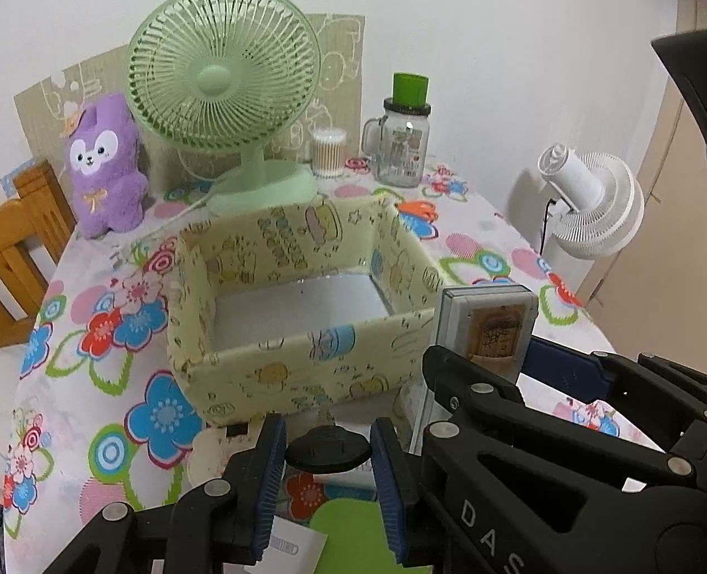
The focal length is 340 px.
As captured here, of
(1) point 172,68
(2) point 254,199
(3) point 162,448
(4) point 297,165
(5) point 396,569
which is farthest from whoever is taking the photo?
(4) point 297,165

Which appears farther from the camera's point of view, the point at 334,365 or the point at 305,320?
the point at 305,320

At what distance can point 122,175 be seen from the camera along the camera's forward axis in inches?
16.11

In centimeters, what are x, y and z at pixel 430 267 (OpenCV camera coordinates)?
(5.9, -1.6, 25.7)

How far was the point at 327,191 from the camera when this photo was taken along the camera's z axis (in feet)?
1.722

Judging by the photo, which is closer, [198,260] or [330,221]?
[198,260]

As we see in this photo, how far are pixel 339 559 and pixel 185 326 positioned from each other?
0.644ft

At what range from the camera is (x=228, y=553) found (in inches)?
2.18

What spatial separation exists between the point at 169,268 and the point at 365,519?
36.2 centimetres

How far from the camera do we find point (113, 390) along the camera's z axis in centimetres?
26.1

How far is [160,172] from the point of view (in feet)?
1.691

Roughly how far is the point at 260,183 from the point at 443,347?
434mm

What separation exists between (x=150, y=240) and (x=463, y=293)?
45.4 centimetres

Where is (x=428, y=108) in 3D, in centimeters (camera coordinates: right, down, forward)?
(11.9, -27.8, 46.9)

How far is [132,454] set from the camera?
22.0cm

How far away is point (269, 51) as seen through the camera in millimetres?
276

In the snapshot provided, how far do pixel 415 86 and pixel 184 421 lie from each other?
508mm

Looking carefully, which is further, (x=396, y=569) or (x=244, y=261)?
(x=244, y=261)

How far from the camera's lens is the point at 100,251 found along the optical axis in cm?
41.2

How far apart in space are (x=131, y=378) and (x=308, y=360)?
20.4 centimetres

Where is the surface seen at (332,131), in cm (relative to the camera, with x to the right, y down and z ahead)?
(-3.1, -26.4, 53.5)

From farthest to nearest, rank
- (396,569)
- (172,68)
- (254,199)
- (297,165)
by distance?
(297,165) > (254,199) > (172,68) > (396,569)

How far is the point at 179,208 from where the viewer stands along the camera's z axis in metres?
0.491
